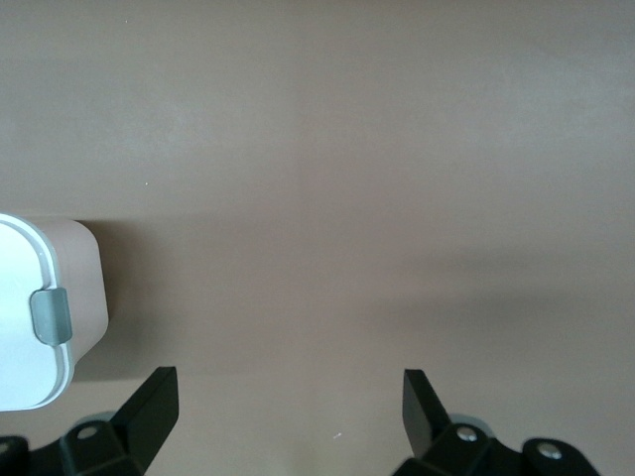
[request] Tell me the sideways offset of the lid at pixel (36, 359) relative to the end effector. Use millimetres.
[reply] left by 304
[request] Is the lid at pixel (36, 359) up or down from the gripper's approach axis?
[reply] down
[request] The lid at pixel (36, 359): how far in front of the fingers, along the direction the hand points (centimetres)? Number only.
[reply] 25.3
